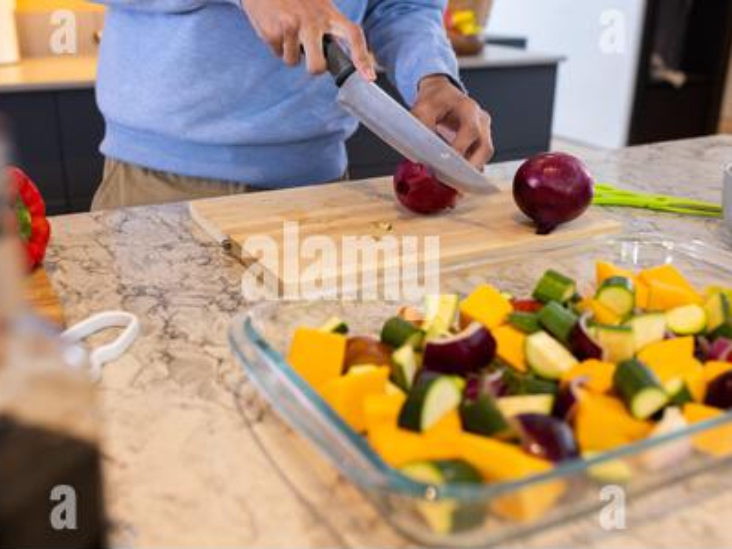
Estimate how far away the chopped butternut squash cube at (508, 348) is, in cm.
74.2
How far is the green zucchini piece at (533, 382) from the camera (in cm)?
68.2
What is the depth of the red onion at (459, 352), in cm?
70.2
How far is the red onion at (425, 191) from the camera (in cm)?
122.1
